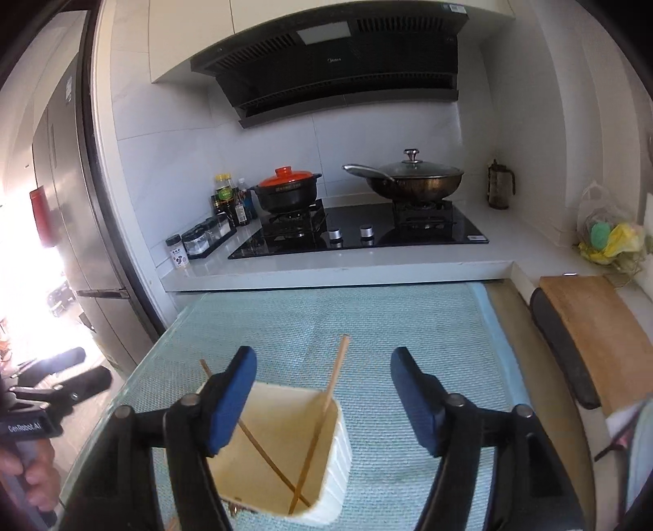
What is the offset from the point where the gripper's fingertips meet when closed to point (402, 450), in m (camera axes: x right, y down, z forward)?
(0.100, 0.174, 0.124)

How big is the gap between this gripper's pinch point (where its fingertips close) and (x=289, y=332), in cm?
37.6

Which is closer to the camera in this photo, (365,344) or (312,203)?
(365,344)

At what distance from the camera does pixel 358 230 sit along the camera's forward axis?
0.731 meters

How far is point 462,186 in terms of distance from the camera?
0.892 meters

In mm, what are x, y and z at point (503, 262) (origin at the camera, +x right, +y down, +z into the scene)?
(411, -46, 465)

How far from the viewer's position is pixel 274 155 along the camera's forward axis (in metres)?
0.994

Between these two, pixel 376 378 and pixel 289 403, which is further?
pixel 376 378

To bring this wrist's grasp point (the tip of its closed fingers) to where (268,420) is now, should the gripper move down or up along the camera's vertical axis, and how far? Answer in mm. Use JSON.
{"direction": "down", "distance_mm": 119}

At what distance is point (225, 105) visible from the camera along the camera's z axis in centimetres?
88.8

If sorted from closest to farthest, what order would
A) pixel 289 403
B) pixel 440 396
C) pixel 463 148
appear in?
pixel 440 396 → pixel 289 403 → pixel 463 148

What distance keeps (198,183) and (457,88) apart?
115.0cm

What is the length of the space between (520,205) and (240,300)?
0.987 meters

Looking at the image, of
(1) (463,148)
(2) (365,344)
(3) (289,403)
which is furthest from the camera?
(1) (463,148)

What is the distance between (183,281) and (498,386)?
82.6 cm

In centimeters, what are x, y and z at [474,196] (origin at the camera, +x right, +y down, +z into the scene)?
(65.5, -37.1, 89.3)

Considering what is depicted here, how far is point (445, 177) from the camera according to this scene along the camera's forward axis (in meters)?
0.583

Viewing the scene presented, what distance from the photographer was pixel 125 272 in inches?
25.66

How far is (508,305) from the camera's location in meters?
0.429

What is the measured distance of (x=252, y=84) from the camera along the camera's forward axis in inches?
27.24

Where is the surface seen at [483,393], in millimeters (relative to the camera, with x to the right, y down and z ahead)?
(237, 164, 288)

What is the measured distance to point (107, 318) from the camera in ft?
3.005

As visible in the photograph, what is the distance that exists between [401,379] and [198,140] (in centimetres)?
115.9

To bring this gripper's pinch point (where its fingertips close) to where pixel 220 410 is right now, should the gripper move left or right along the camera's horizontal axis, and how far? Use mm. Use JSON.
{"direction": "left", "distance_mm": 35}

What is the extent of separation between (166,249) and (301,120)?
0.738 m

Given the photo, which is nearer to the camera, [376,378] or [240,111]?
[376,378]
